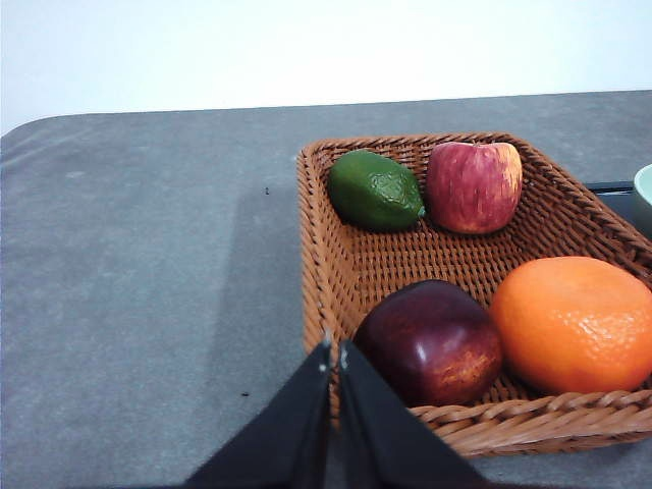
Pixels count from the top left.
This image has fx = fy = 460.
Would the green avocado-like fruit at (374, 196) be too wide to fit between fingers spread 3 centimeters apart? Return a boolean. true
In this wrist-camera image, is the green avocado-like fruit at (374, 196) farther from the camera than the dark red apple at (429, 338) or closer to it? farther
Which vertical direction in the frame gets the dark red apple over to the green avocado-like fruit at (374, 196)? up
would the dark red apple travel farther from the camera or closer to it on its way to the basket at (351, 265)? farther
